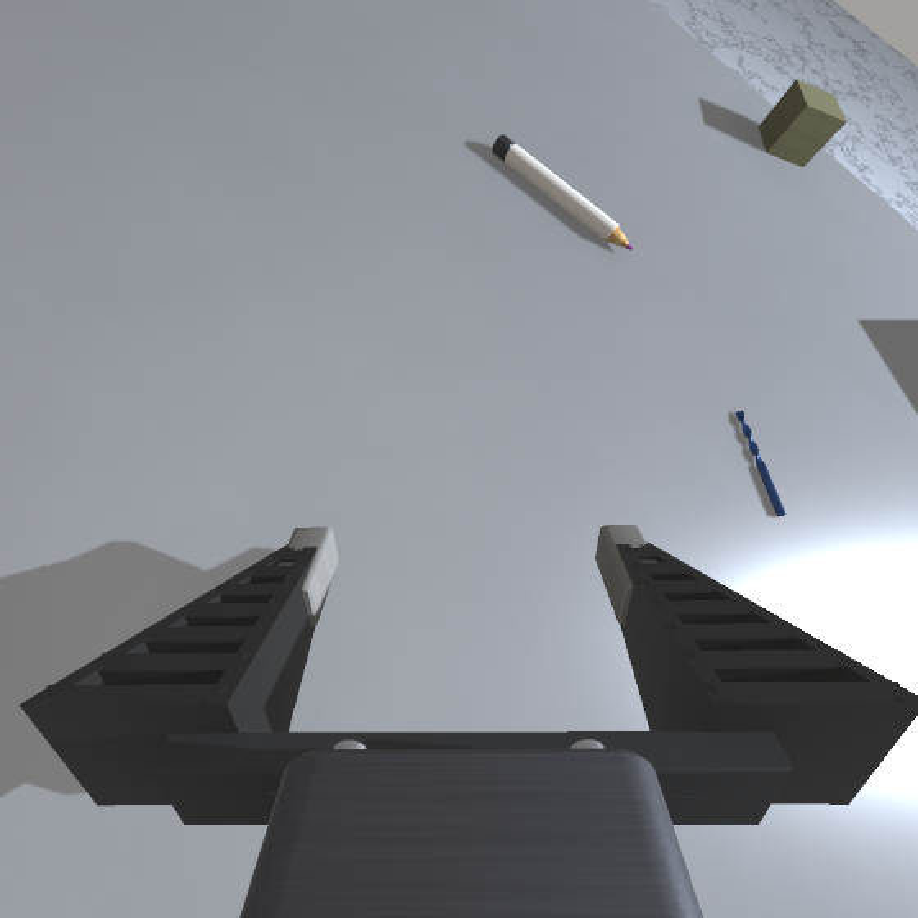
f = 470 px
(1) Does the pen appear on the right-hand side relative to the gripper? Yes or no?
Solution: yes
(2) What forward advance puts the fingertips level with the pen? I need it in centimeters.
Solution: ~18.3 centimeters
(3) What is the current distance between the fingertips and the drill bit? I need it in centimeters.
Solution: ~15.8 centimeters
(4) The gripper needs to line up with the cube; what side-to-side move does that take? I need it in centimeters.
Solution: right by 23.0 centimeters
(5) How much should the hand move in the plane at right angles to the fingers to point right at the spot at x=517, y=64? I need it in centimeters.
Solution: right by 3.3 centimeters, up by 15.0 centimeters
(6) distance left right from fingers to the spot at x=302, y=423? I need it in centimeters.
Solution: left by 5.6 centimeters
